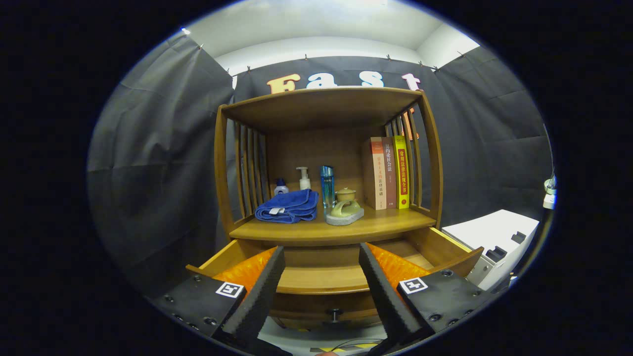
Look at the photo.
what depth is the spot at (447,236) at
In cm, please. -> Roughly 27.6 centimeters.
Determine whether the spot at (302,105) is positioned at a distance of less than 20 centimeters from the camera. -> No.
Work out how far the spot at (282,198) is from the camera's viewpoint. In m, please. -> Roughly 0.528 meters.
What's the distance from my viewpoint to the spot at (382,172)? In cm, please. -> Roughly 52.5 centimeters.
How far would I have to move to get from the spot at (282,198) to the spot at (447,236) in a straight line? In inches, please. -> Roughly 19.9 inches.
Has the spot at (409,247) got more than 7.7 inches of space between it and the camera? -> Yes.
